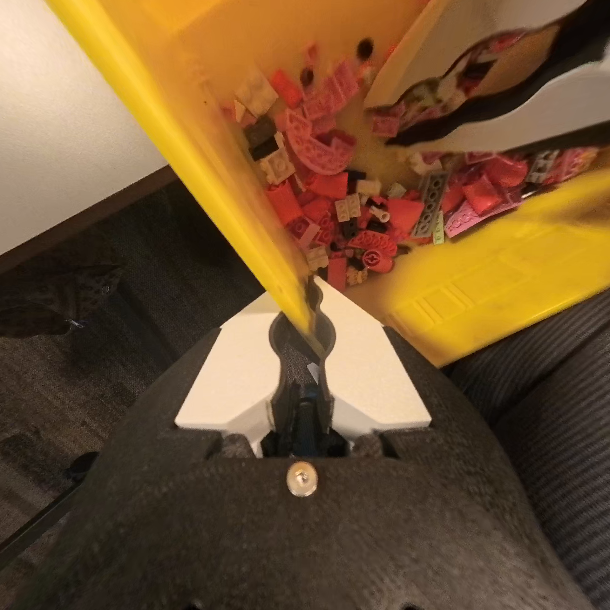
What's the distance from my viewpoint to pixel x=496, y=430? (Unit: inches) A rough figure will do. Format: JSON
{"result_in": 7}
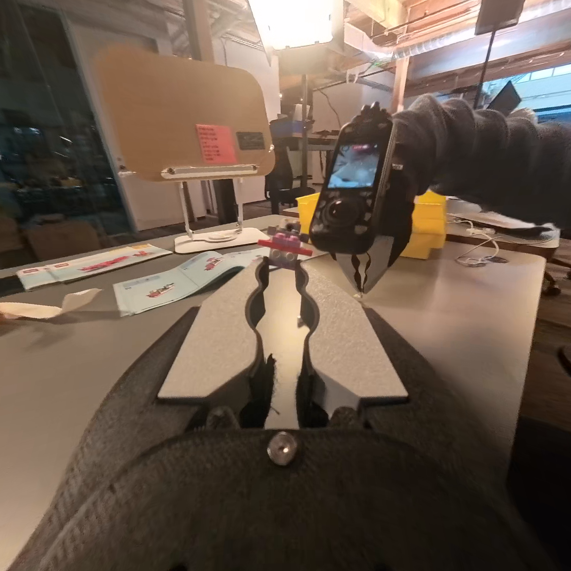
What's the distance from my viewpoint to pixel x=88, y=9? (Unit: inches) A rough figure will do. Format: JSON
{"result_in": 105}
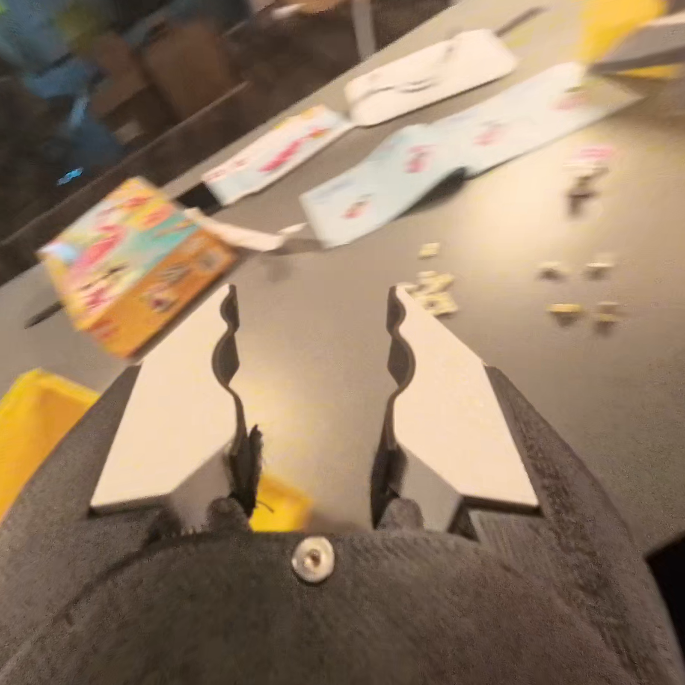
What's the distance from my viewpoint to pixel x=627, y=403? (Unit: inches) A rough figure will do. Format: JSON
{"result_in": 11}
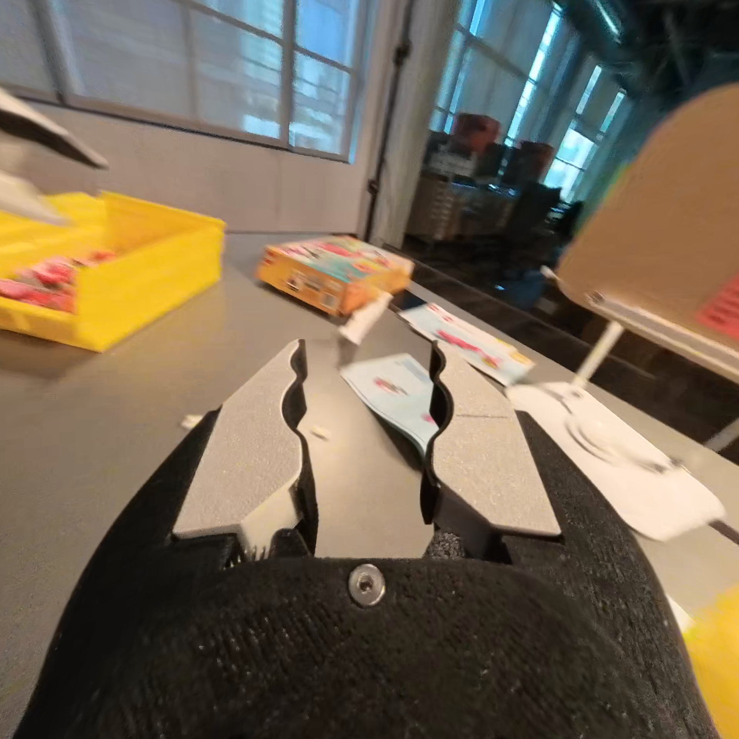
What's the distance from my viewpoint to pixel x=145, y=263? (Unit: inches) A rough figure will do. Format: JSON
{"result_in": 15}
